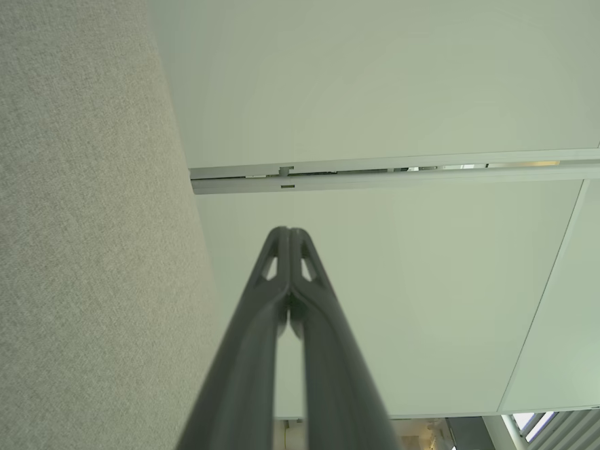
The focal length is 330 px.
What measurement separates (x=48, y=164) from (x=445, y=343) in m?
1.182

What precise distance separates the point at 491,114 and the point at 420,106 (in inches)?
6.13

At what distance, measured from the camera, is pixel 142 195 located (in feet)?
0.964

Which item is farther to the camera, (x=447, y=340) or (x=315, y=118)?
(x=447, y=340)

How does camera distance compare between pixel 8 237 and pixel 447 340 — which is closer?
pixel 8 237

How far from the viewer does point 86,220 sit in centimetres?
21.3

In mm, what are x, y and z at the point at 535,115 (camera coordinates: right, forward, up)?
(512, 737, 238)

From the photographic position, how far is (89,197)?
216 millimetres

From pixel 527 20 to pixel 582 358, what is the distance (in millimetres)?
1129

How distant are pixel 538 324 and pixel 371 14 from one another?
1.058m

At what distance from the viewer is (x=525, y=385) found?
1238 mm

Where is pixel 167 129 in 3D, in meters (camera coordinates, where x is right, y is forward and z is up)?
(-0.151, 0.368, 0.109)

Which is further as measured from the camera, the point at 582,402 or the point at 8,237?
the point at 582,402

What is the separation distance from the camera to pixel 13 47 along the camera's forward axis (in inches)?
6.18

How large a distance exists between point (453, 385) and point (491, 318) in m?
0.331

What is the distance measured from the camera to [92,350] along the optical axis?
218 mm

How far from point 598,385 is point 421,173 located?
3.750 feet

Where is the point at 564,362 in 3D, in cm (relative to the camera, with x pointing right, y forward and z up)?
(91.2, 117.3, -47.4)

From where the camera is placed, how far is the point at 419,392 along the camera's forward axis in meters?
1.225

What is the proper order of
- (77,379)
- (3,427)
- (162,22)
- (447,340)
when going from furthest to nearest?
1. (447,340)
2. (162,22)
3. (77,379)
4. (3,427)

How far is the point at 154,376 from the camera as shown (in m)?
0.304

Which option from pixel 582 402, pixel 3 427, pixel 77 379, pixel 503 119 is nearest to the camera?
pixel 3 427

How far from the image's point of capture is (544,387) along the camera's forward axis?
4.063 feet
